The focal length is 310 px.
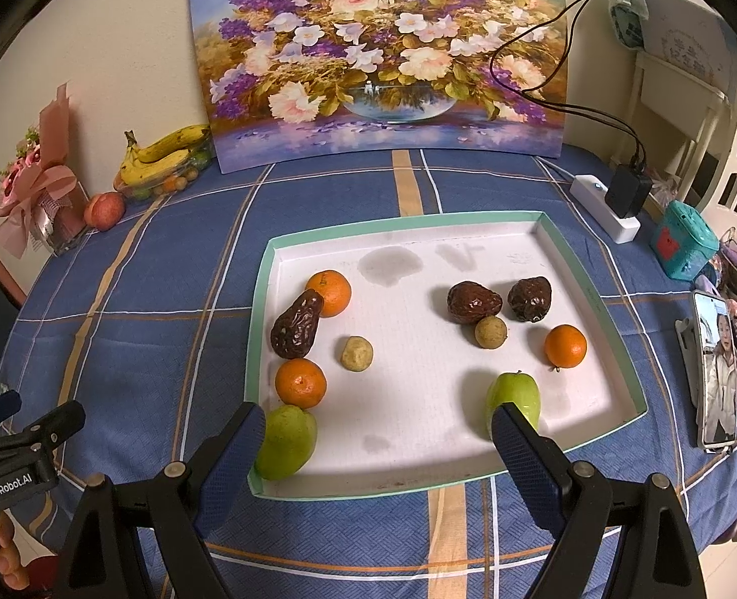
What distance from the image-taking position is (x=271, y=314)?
257 millimetres

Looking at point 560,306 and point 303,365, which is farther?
point 560,306

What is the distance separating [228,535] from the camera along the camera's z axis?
15.1 cm

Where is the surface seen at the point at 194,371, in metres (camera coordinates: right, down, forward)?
(-0.154, 0.061, 0.235)

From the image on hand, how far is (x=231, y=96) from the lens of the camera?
36.9 centimetres

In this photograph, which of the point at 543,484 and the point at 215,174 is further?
the point at 215,174

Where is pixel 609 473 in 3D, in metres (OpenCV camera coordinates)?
(0.181, 0.127, 0.149)

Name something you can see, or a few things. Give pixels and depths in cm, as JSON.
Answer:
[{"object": "tray", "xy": [619, 350], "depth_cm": 18.6}]

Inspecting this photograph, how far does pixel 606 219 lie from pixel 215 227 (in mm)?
506

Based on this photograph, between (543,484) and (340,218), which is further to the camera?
(340,218)

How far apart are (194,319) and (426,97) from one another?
0.42m

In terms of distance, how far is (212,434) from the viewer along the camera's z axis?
200 millimetres

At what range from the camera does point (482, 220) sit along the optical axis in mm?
290

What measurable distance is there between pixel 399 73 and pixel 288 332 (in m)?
0.39

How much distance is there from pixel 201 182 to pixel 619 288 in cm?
62.1

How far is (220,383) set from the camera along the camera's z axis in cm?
22.7

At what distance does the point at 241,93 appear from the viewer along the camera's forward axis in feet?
1.21

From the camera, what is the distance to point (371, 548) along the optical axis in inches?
5.73
